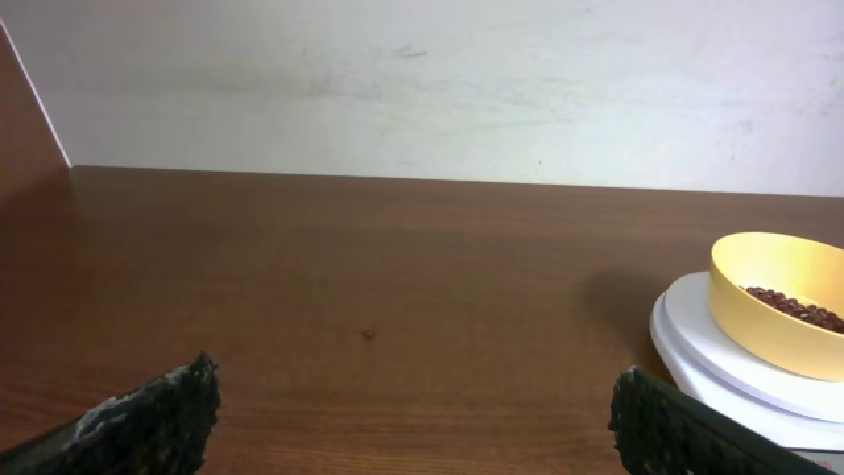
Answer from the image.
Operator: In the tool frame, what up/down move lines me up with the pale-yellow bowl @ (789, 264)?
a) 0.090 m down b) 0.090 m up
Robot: a) 0.090 m down
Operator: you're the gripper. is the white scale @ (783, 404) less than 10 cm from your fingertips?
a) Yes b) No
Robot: b) No
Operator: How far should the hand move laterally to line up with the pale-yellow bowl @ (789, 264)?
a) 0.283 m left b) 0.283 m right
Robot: b) 0.283 m right
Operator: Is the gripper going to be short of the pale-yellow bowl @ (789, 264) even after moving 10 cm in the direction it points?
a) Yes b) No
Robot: a) Yes
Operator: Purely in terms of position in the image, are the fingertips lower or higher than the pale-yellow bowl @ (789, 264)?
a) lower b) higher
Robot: a) lower
